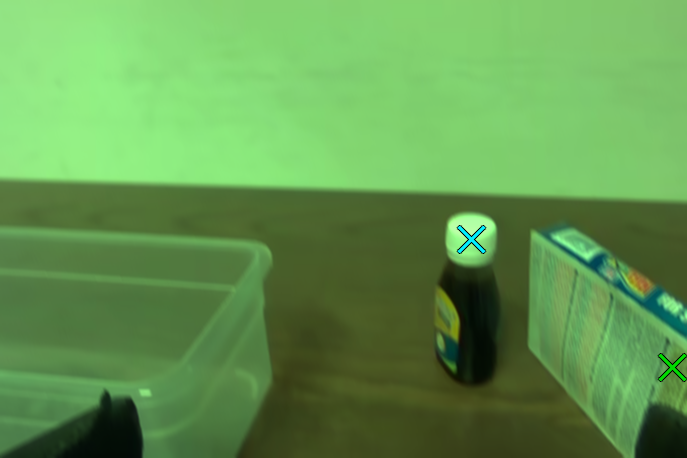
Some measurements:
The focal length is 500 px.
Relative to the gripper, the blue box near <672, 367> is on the right.
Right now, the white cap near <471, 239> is 20.6 cm from the gripper tips.
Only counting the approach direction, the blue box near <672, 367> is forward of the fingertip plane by 11.5 cm.
